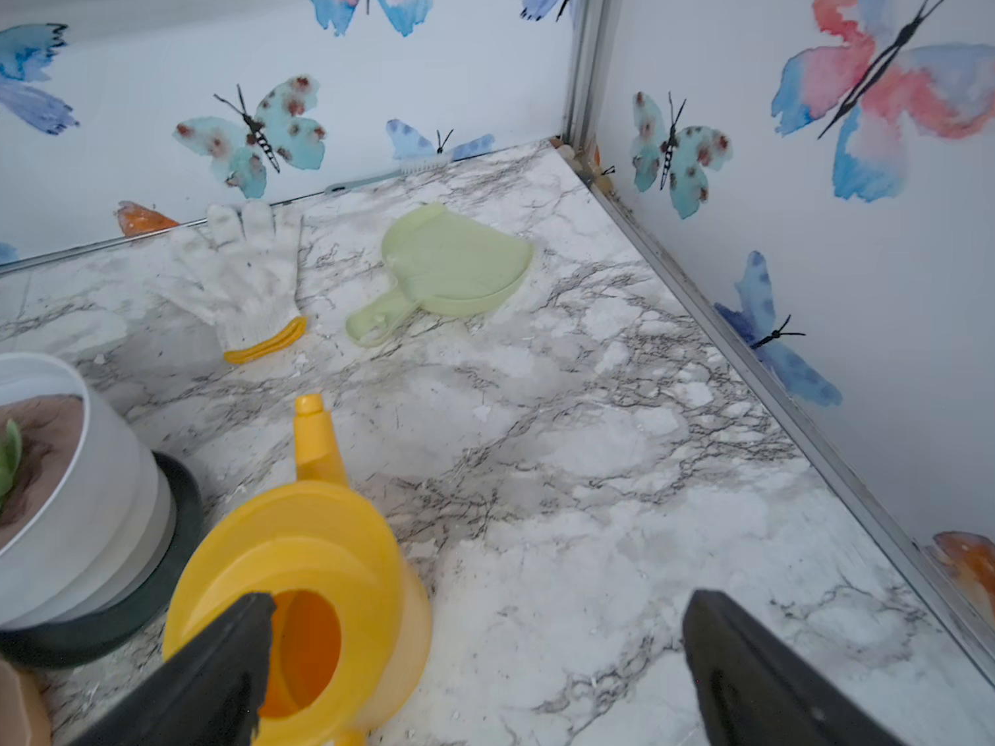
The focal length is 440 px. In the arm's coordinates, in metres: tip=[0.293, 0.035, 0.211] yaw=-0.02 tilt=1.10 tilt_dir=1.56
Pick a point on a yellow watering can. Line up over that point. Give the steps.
Yellow watering can: at (307, 559)
Spot straight below the gripper: (488, 686)
Offset right in the picture ≈ -0.074 m
Offset up in the picture ≈ 0.034 m
Picture right, in the arm's axes = (cos(yaw), sin(yaw)) = (cos(-0.02), sin(-0.02)) = (1.000, -0.020)
Picture up, in the arm's axes = (-sin(yaw), cos(yaw)) = (0.020, 1.000)
Move = offset right * picture right + offset up * picture up = -0.074 * (1.000, -0.020) + 0.034 * (0.020, 1.000) = (-0.073, 0.035) m
Target = tip + move = (0.293, 0.035) + (-0.073, 0.035) = (0.220, 0.070) m
Length of the move = sqrt((-0.073)^2 + 0.035^2) = 0.081 m
Lined up before the move (within 0.02 m)? 0.081 >= 0.02, so no
